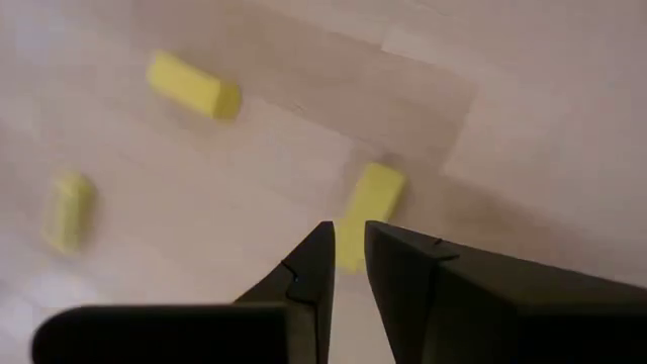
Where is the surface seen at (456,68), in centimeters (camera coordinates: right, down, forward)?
(6.5, -5.4, 15.8)

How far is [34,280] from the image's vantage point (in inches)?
10.57

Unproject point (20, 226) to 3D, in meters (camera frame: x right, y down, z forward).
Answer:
(-0.245, 0.038, 0.265)

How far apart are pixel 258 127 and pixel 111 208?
13.1cm

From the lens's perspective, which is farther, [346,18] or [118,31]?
[118,31]

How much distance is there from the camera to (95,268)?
24.6cm

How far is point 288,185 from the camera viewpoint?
191 millimetres

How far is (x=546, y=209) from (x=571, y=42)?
7.5cm

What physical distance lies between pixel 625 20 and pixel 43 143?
356 millimetres

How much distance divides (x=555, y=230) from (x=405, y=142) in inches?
3.22

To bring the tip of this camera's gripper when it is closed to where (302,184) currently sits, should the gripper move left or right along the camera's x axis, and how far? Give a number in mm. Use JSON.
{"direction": "left", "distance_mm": 22}

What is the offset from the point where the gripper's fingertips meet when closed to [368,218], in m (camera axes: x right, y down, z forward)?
(0.014, 0.002, 0.067)

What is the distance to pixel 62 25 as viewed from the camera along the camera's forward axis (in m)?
0.22

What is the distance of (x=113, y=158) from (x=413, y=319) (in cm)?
23.2

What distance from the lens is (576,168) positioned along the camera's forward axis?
0.15 meters

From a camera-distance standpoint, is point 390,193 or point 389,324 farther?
point 390,193

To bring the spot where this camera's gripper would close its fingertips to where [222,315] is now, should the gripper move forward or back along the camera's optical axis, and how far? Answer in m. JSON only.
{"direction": "back", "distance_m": 0.074}

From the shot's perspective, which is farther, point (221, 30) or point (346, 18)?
point (221, 30)

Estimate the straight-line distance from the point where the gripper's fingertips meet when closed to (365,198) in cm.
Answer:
6.9

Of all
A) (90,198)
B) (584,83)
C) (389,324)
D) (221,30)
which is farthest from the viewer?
(90,198)

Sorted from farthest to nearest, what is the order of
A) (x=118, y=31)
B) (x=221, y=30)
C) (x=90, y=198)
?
(x=90, y=198) > (x=118, y=31) > (x=221, y=30)

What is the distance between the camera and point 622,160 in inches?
5.65

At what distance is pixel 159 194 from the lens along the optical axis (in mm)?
220

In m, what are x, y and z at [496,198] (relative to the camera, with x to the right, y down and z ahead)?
(0.086, 0.009, 0.160)

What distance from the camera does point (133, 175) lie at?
224mm

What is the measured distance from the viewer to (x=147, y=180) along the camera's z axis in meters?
0.22

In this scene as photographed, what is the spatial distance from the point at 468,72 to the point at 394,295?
0.12m
